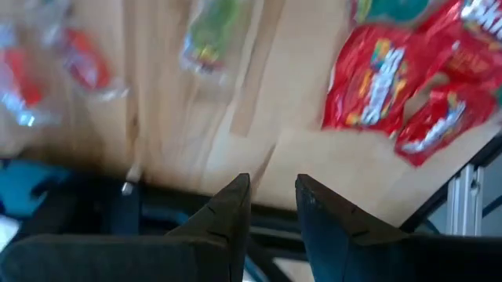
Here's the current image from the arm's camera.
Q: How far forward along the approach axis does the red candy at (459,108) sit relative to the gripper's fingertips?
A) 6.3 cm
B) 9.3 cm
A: B
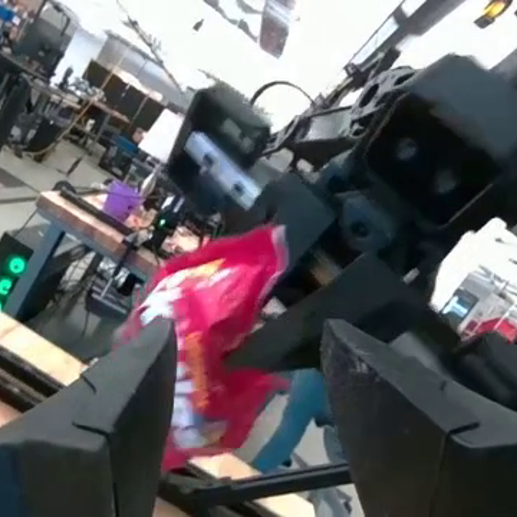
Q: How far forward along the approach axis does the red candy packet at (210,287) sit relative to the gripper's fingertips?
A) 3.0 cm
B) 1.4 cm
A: A
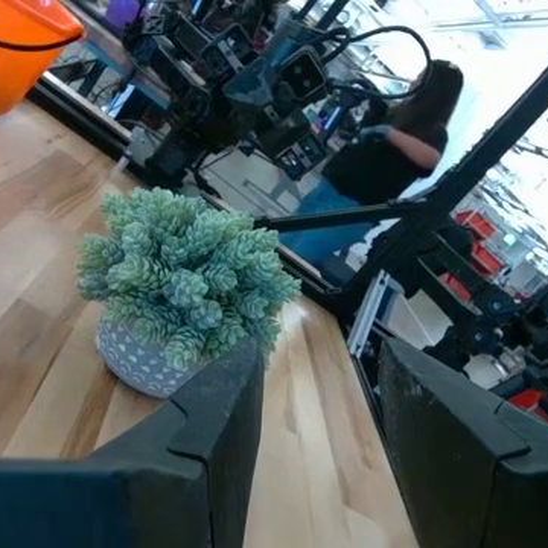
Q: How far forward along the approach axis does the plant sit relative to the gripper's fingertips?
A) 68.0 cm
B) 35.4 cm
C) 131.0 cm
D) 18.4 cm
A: D
